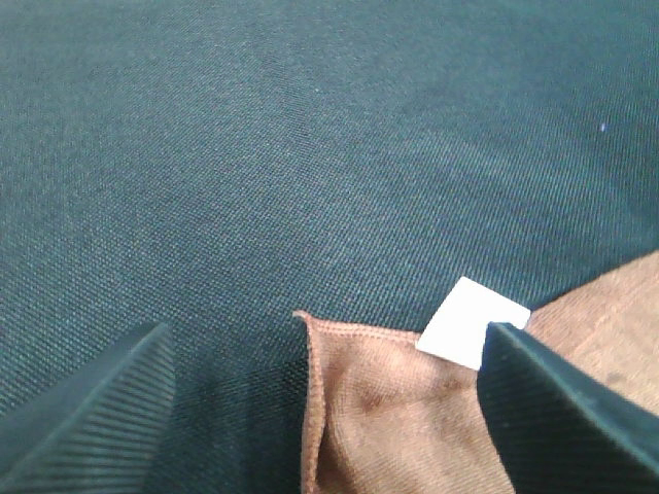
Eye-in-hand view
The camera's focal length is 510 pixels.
> how much left or right till im lined up with the tag seen at (473,322)
(in mm) Roughly is fine. Spell it out.
right fifty-five millimetres
> How far to go forward till I'm level with the tag seen at (473,322)? (in mm) Roughly is fine. Spell it out.
sixty-three millimetres
